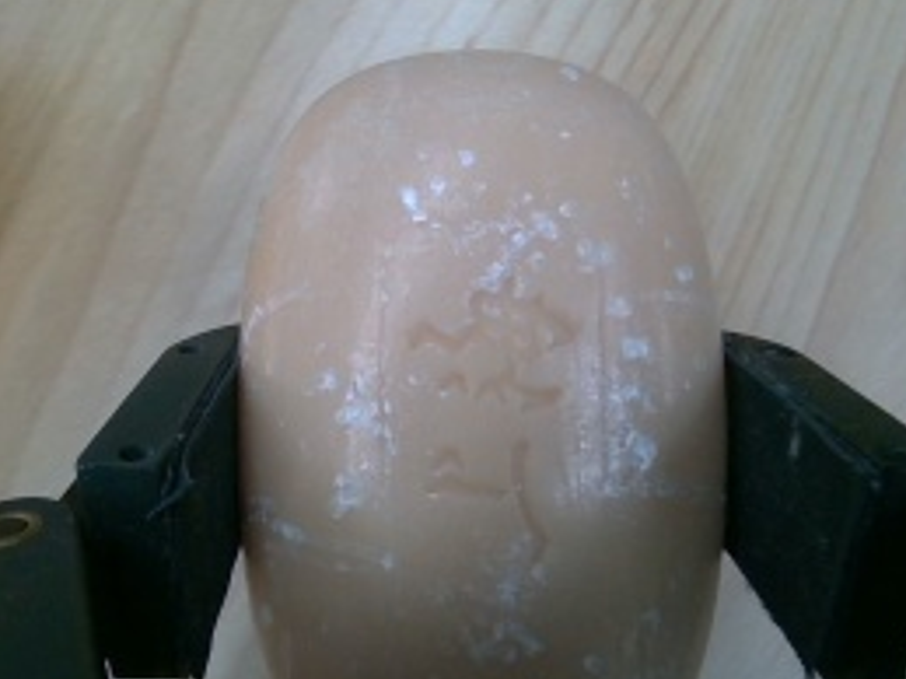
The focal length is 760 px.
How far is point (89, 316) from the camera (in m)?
0.127
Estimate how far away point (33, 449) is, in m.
0.125
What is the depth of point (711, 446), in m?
0.078
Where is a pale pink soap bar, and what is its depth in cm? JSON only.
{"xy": [484, 425], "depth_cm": 7.0}
